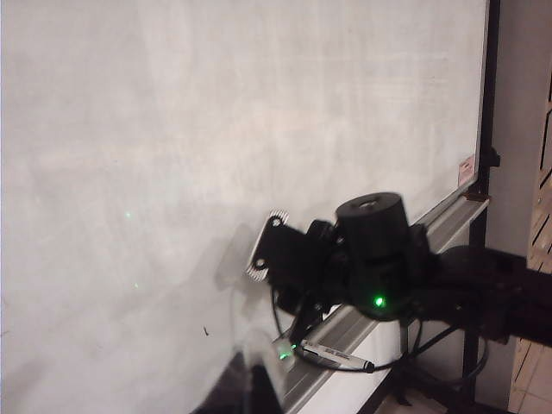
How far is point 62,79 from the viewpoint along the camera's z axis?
282mm

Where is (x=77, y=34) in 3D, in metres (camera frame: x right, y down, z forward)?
(-0.148, -0.125, 0.283)

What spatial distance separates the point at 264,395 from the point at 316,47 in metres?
0.446

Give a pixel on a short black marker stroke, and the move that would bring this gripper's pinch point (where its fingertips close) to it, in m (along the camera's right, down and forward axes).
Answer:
(204, 329), offset (-0.078, 0.097, 0.339)

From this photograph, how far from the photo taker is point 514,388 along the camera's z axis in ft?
4.226

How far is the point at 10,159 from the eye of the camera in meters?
0.270

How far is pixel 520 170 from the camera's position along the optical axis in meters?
0.982

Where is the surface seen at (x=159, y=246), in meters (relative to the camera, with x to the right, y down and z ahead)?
(-0.116, 0.036, 0.370)

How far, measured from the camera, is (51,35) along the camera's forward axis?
27.2 cm

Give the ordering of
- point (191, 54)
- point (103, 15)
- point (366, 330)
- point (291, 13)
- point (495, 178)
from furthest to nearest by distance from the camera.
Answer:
1. point (495, 178)
2. point (366, 330)
3. point (291, 13)
4. point (191, 54)
5. point (103, 15)

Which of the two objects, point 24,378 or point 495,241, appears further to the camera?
point 495,241

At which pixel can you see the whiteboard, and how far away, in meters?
(216, 129), 0.386 meters

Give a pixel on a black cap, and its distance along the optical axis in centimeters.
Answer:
[369,367], 48.2 centimeters

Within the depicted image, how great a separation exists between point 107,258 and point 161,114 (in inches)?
5.22

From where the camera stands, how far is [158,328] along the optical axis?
0.388 metres

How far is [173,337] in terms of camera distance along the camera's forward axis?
405 mm

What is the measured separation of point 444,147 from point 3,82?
747 mm

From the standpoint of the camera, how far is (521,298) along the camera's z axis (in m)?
0.321

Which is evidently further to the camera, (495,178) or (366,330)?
(495,178)

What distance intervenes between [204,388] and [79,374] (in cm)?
15.6
